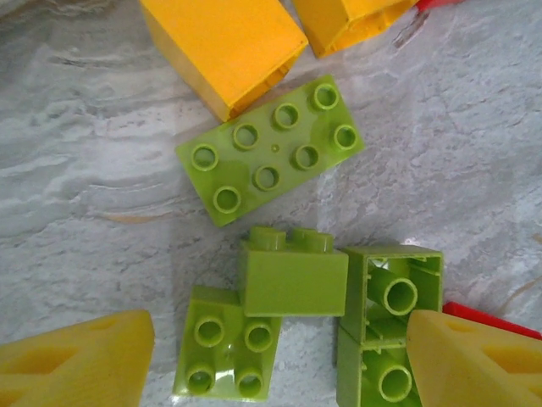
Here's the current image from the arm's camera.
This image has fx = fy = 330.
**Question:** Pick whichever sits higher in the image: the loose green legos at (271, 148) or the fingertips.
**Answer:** The loose green legos at (271, 148) is higher in the image.

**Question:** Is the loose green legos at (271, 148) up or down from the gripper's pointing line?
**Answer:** You'd move up.

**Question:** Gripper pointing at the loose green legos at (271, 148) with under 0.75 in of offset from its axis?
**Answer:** No

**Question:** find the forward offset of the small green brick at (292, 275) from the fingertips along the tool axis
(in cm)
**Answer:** Something like 1.2 cm.

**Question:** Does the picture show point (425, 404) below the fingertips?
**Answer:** Yes.

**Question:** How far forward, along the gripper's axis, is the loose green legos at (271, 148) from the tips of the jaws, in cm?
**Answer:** Roughly 4.6 cm.

